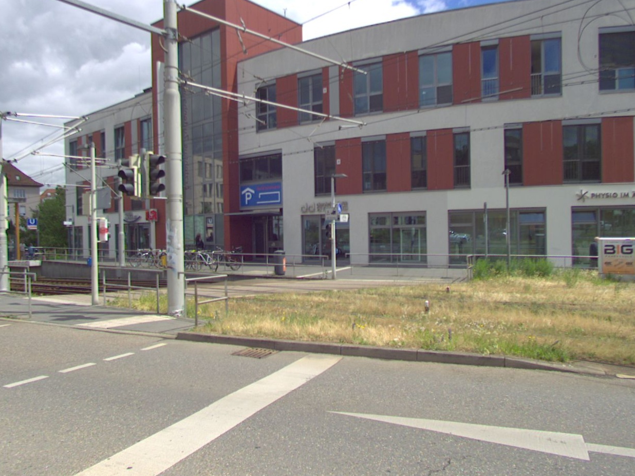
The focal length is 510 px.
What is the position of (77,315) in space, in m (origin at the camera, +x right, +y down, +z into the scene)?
(-5.28, 1.64, 10.89)

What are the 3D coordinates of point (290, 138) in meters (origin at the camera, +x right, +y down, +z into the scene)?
(-1.57, -5.50, 29.24)

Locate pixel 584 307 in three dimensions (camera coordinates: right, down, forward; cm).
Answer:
(573, 145, 1156)

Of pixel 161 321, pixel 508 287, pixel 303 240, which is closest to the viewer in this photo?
pixel 161 321

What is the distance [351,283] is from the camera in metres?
19.5

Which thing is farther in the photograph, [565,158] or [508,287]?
[565,158]

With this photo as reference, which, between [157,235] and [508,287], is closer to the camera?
[508,287]

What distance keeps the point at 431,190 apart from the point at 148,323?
18897 millimetres

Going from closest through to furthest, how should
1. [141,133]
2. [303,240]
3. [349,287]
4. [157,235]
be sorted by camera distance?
[349,287]
[303,240]
[157,235]
[141,133]

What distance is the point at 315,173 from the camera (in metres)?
28.6

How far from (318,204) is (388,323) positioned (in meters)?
19.3

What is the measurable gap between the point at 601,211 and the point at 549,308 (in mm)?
15458

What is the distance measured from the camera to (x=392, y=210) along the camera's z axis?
26.6 metres

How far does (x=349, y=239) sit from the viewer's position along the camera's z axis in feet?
90.2

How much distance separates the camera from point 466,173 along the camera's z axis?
25565 millimetres

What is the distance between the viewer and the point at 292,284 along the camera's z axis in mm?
19603

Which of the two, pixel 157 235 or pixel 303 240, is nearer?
pixel 303 240

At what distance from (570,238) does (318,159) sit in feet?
42.2

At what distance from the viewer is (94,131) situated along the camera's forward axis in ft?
140

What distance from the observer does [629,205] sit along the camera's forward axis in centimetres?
2416

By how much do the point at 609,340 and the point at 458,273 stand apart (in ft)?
51.5

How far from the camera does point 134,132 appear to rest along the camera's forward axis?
38.6 metres

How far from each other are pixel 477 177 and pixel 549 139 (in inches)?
138
